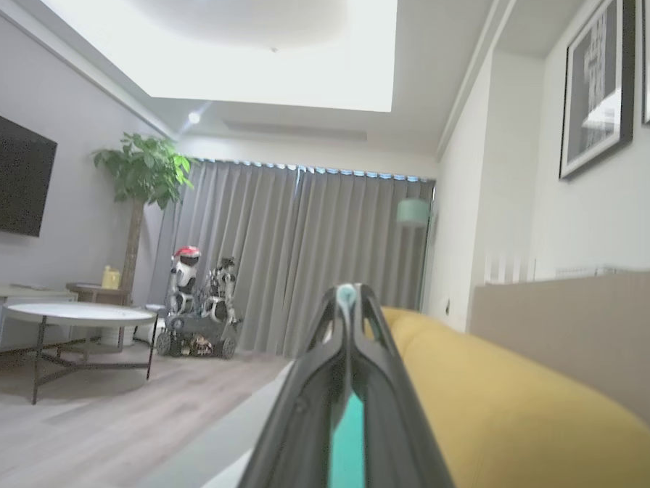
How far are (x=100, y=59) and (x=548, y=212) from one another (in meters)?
3.512

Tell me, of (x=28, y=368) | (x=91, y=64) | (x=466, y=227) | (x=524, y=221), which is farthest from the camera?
(x=91, y=64)

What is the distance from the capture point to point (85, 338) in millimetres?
3149

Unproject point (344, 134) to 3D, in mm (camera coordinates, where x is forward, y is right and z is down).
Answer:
(3824, 212, -1139)

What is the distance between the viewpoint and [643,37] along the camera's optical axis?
1.048 meters

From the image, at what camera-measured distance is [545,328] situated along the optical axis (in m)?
0.921

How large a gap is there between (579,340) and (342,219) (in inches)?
128.28

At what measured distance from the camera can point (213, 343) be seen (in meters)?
3.346

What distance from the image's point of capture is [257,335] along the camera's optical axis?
3.838 metres

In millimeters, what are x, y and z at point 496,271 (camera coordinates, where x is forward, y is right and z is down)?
(1721, 851, 139)

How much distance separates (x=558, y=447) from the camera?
42.4cm

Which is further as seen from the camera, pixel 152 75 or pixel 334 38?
pixel 152 75

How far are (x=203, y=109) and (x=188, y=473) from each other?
369.2 centimetres

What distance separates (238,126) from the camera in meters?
4.066

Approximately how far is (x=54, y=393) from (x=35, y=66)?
90.38 inches

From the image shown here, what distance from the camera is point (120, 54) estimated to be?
9.640ft

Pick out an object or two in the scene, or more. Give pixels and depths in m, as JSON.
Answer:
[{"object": "yellow backrest", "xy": [519, 414], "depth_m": 0.464}]

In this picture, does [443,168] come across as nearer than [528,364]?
No
